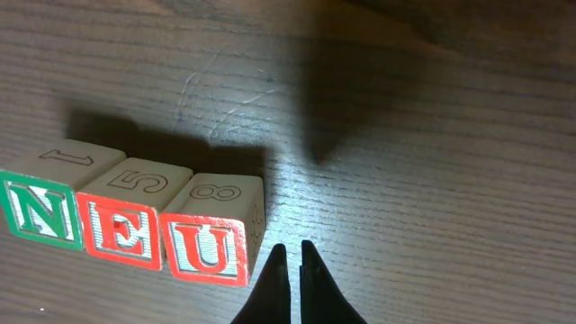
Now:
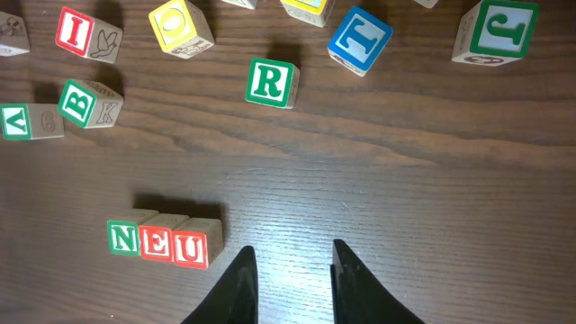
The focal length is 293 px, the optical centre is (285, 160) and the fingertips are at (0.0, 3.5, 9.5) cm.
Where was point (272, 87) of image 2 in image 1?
out of view
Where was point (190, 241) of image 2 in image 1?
[205, 235]
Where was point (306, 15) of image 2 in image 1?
out of view
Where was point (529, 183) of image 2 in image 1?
out of view
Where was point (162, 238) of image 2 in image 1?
[136, 224]
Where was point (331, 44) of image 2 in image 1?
out of view
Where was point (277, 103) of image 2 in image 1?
out of view
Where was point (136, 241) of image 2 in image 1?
[72, 222]
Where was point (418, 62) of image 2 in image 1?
out of view
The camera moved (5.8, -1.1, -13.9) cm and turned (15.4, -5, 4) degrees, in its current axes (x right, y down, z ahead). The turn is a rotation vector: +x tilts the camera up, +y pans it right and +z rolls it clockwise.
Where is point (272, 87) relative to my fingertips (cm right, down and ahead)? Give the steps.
Match in image 1: out of view, so can't triangulate
Depth by eye ≈ 19.7 cm
Right of the camera = (x - centre x) · depth / focal length = (272 - 285) · 19.7 / 293 = -0.9 cm
Down from the camera = (y - centre y) · depth / focal length = (87 - 160) · 19.7 / 293 = -4.9 cm
Offset = (right, down, depth) - fingertips = (-0.9, -4.9, 19.7) - (0.0, 3.5, 9.5) = (-0.9, -8.4, 10.2) cm
Between the fingers? no
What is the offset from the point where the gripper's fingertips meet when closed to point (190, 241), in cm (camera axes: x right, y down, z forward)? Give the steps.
Match in image 1: (205, 235)
Lens distortion: small
With the camera's turn undone = (205, 235) rotated by (-15.4, 5, -4) degrees = (233, 330)
Shift in y = 330 - 241 = 89 px
Pixels from centre = 330 - 160 = 170 px
Depth = (focal length · move down - pixels from centre · move ahead) / shift = (293 · (-1.1) - 170 · (-13.9)) / 89 = (-322.3 - (-2363)) / 89 = 2040.7 / 89 = 22.9 cm
Right of the camera = (x - centre x) · depth / focal length = (190 - 285) · 22.9 / 293 = -7.4 cm
Down from the camera = (y - centre y) · depth / focal length = (241 - 160) · 22.9 / 293 = 6.3 cm
Offset = (right, down, depth) - fingertips = (-7.4, 6.3, 22.9) - (0.0, 3.5, 9.5) = (-7.4, 2.8, 13.4) cm
Between the fingers? no
